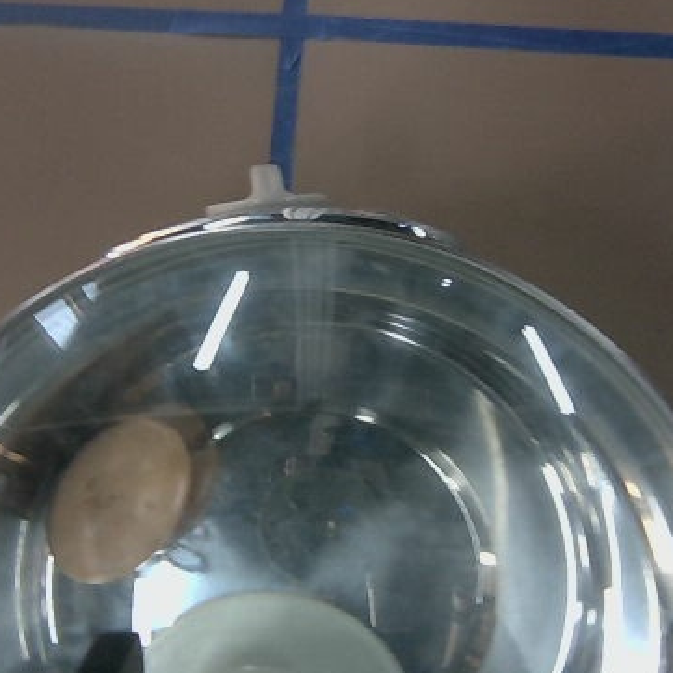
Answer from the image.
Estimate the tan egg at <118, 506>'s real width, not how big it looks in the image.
around 4.0 cm
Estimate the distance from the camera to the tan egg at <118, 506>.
around 27.5 cm
